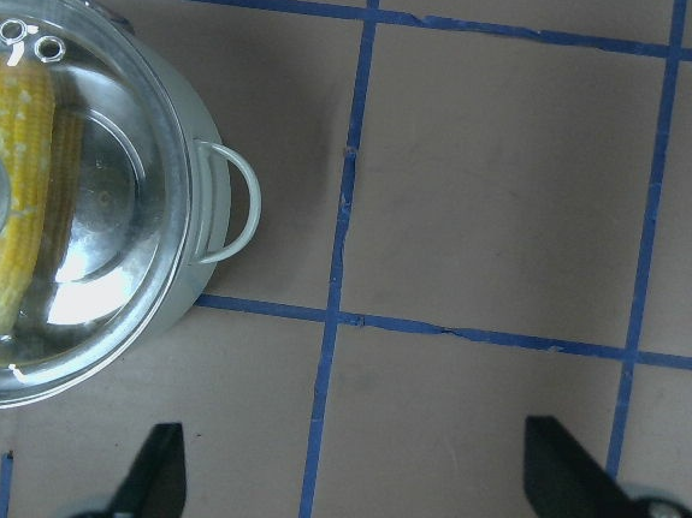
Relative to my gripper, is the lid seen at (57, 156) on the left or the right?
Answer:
Left
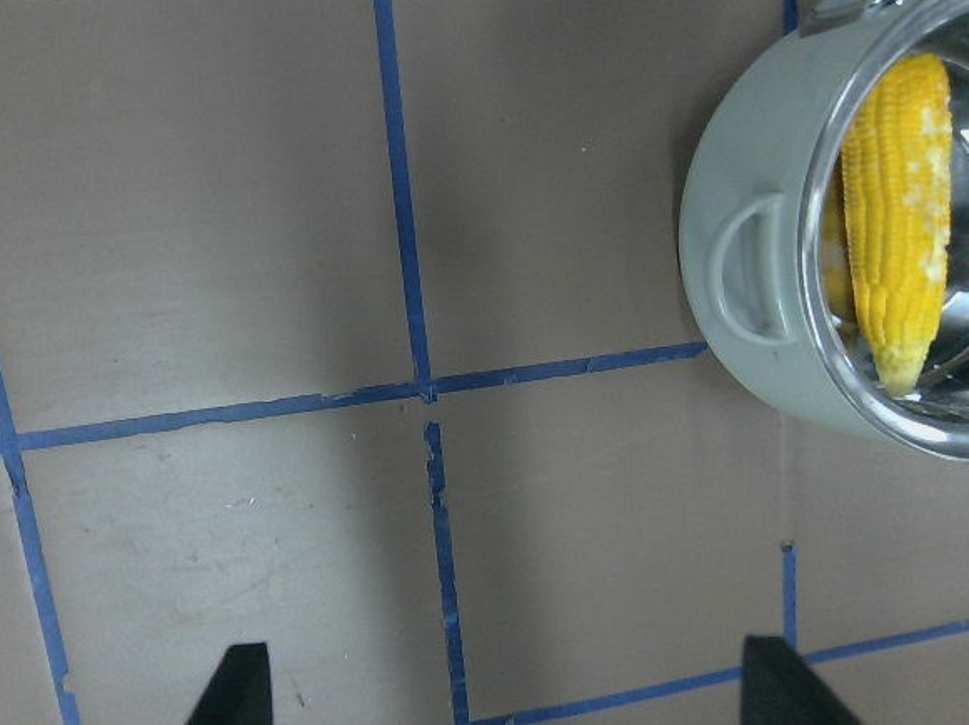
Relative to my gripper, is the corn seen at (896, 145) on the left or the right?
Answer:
Right
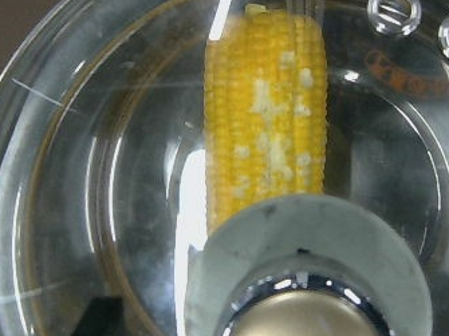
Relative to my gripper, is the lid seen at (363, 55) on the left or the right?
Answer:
Right
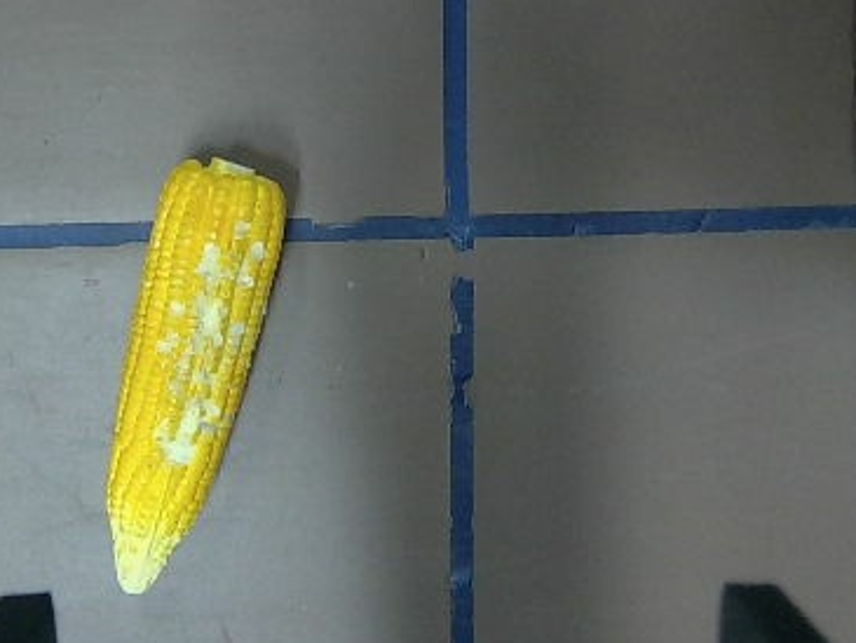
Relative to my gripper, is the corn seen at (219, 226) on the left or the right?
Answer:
Left
